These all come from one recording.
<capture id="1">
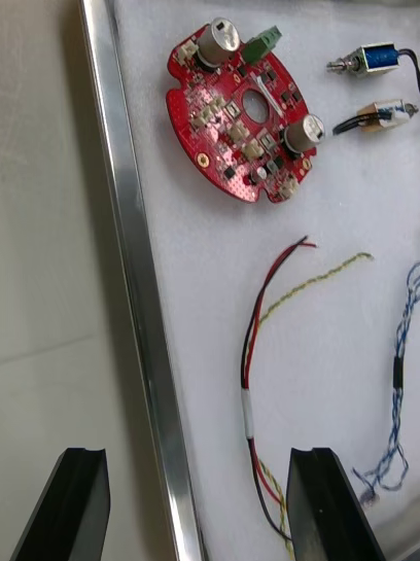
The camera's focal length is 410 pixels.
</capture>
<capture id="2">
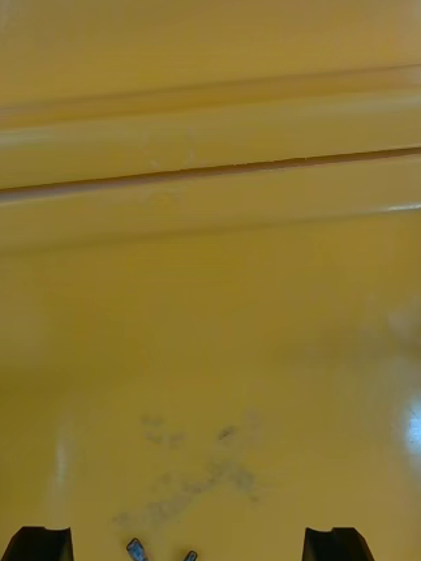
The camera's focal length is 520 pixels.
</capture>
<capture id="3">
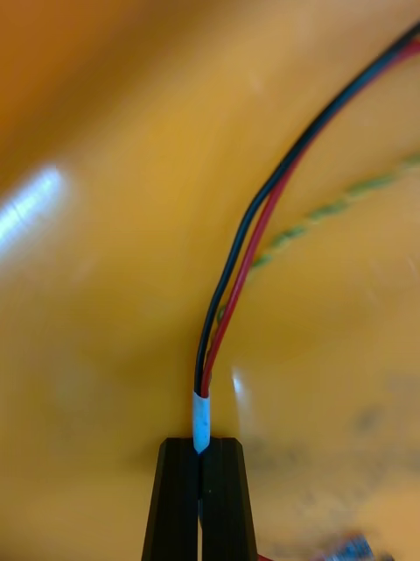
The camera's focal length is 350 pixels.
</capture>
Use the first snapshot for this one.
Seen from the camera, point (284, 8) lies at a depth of nine inches.
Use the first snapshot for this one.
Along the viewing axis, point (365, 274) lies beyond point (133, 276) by four inches.
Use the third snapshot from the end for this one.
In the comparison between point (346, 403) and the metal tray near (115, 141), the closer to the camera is the metal tray near (115, 141).
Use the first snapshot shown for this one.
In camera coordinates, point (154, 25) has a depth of eight inches.
